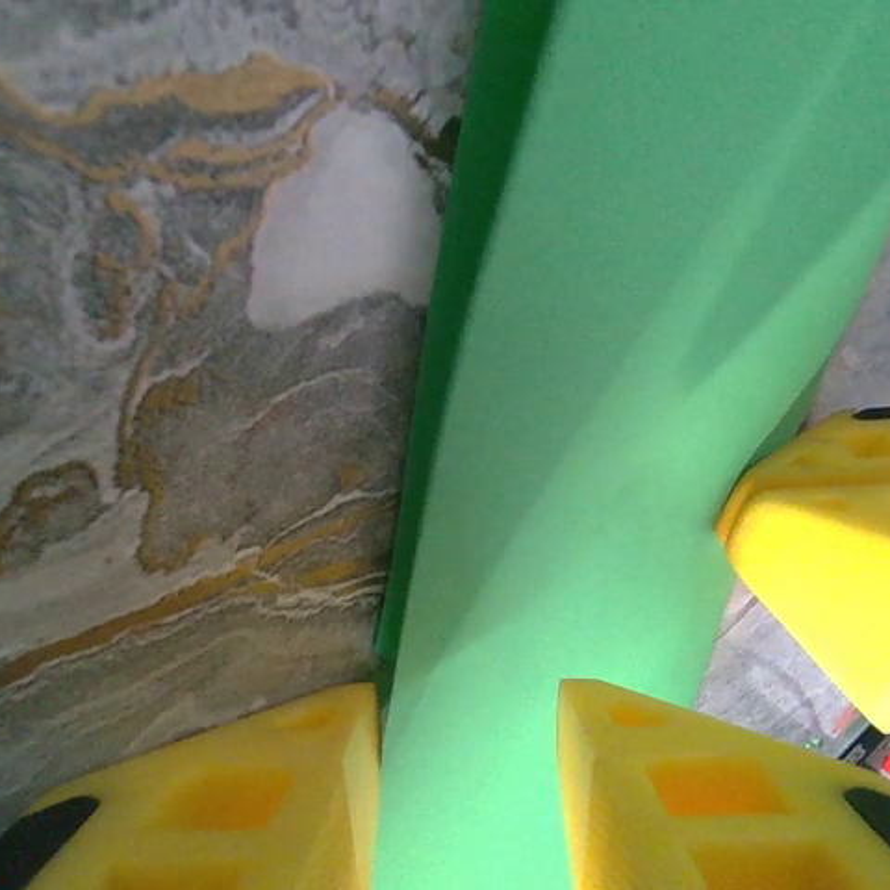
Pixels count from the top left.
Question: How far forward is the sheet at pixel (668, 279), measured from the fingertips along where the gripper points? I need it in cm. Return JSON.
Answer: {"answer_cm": 2.1}

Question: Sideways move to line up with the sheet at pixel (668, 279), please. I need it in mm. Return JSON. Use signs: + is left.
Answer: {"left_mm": -25}

